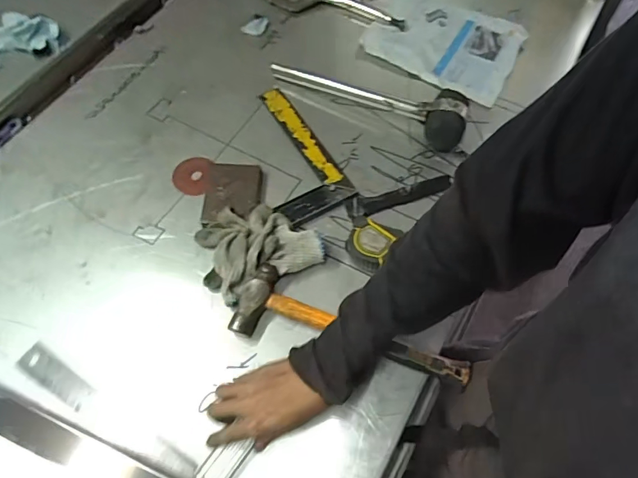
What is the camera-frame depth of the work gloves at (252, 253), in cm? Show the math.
Edge pixels: (206, 284), (312, 231)
Physical size across the line of sight: about 16.2 cm
Size in pixels = sqrt((312 - 206)^2 + (284 - 231)^2) = 119 px
Focal length: about 430 px
Depth = focal length * physical size / size in pixels = 430 * 16.2 / 119 = 58.5 cm
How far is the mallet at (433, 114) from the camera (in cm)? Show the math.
Edge pixels: (272, 63), (463, 134)
Physical size across the line of sight: about 32.8 cm
Size in pixels = sqrt((463 - 272)^2 + (134 - 63)^2) = 204 px
Depth = focal length * physical size / size in pixels = 430 * 32.8 / 204 = 69.1 cm
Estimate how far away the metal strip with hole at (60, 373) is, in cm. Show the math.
Edge pixels: (25, 352), (85, 404)
Physical size across the line of sight: about 9.8 cm
Size in pixels = sqrt((85 - 25)^2 + (404 - 352)^2) = 79 px
Depth = focal length * physical size / size in pixels = 430 * 9.8 / 79 = 53.3 cm
